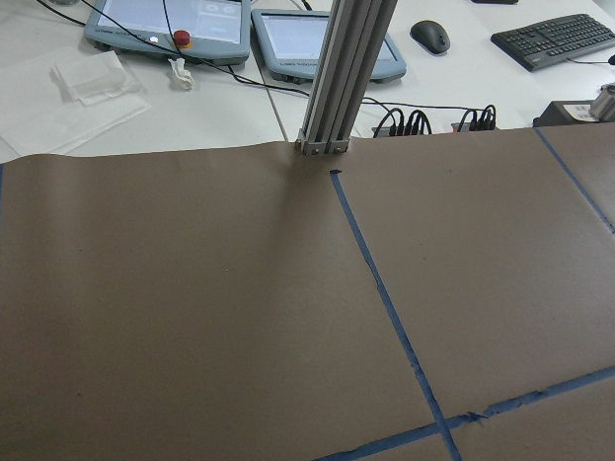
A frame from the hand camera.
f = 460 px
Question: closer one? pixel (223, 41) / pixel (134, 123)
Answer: pixel (134, 123)

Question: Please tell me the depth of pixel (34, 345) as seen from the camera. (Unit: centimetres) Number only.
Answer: 42.3

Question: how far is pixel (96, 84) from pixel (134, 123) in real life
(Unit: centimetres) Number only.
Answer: 10.7

